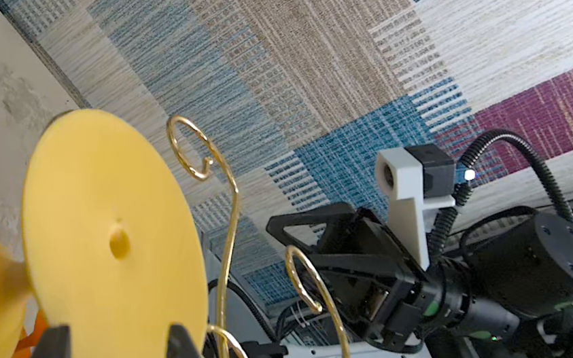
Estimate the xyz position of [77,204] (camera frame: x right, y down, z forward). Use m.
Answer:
(-0.051, 0.007, 0.108)

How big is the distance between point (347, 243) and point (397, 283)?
0.219ft

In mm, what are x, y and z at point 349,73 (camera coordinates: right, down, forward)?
(90, -158, 781)

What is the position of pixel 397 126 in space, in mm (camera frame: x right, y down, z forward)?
(162, -85, 845)

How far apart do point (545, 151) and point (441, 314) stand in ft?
1.69

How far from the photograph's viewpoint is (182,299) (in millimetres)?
139

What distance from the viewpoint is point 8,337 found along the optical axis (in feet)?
0.48

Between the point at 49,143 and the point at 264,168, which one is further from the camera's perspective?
the point at 264,168

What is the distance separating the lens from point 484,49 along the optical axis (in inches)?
30.69

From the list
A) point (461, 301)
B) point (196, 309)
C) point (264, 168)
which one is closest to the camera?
point (196, 309)

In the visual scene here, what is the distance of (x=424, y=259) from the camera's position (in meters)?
0.45

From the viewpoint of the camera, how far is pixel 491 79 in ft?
2.66

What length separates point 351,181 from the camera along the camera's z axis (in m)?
0.91

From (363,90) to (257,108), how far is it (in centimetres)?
16.3

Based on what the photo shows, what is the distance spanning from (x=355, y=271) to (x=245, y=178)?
1.579 ft

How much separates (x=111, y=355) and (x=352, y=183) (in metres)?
0.82

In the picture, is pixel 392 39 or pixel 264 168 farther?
pixel 264 168

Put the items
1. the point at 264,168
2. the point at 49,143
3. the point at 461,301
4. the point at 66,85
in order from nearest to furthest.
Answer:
the point at 49,143 < the point at 461,301 < the point at 66,85 < the point at 264,168

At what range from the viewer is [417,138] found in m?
0.86

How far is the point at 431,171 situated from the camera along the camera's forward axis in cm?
42.5

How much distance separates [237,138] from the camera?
2.748 ft

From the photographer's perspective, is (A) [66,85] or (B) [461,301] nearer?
(B) [461,301]

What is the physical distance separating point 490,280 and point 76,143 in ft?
1.39
